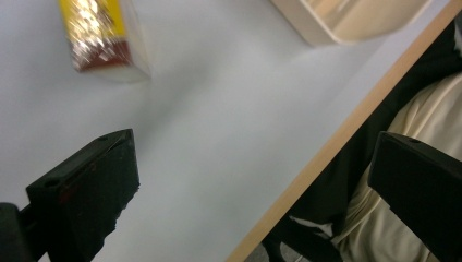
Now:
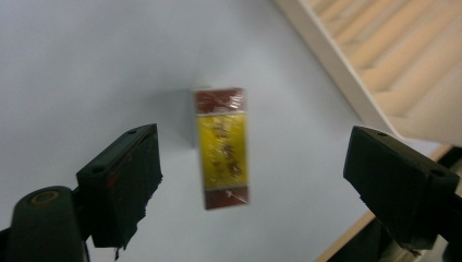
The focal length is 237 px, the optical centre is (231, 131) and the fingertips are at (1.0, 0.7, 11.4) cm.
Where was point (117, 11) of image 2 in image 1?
out of view
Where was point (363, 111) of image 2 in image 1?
[303, 27]
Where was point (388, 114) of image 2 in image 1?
[328, 22]
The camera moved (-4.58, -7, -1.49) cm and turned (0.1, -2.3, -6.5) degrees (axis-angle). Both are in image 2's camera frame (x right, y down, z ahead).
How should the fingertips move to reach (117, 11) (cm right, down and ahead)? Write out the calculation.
Same point in image 1: out of view, so can't triangulate
Depth by eye ≈ 20.3 cm
Right of the camera = (x - centre x) × depth / focal length = (117 - 231) × 20.3 / 237 = -9.8 cm
Down from the camera = (y - centre y) × depth / focal length = (11 - 131) × 20.3 / 237 = -10.3 cm
From the fingertips = (right, down, depth) - fingertips = (-9.8, -10.3, 20.3) - (1.0, 0.7, 11.4) = (-10.8, -11.0, 8.9) cm
Is that point where the fingertips would close? no
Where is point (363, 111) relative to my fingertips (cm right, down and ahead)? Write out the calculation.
Same point in image 1: (303, 27)
Lens distortion: small
With the camera's turn undone = (303, 27) rotated by (-0.1, 2.3, 6.5) degrees = (325, 36)
Disparity in y = 36 - 111 = -75 px
Pixels from centre = 36 - 131 = -95 px
Depth = (focal length × move down - pixels from centre × move ahead) / disparity = (237 × (-7) - (-95) × (-1.49)) / (-75) = (-1659 - 141.55) / (-75) = -1800.55 / (-75) = 24.0 cm
Right of the camera = (x - centre x) × depth / focal length = (363 - 231) × 24.0 / 237 = 13.4 cm
Down from the camera = (y - centre y) × depth / focal length = (111 - 131) × 24.0 / 237 = -2.0 cm
From the fingertips = (right, down, depth) - fingertips = (13.4, -2.0, 24.0) - (1.0, 0.7, 11.4) = (12.4, -2.7, 12.6) cm
Is that point where the fingertips would close? no
